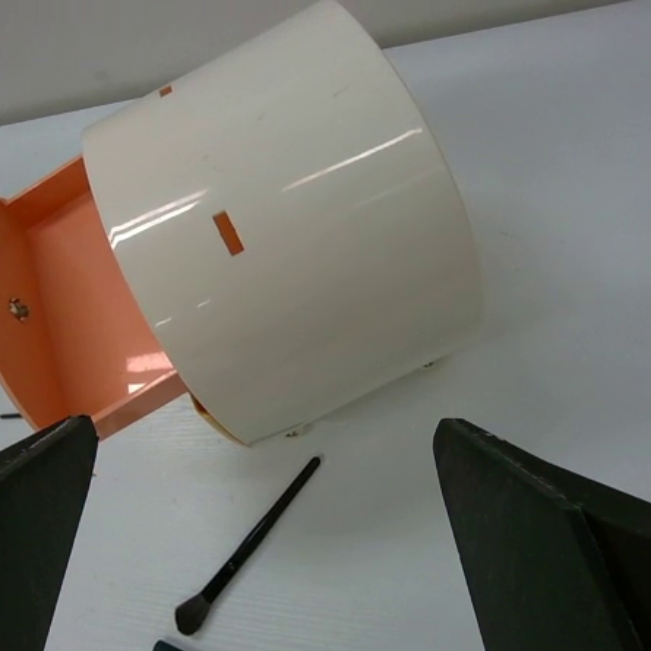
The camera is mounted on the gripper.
9cm forward along the gripper axis — would that still leave it short of the small brush at (193,610)? Yes or no?

no

Is the small brush at (193,610) on the gripper's right or left side?

It's left for the small brush at (193,610).

Please find the distance between the big cream cylinder at (277,198) and the gripper's fingertips.

The gap is 16.0cm.

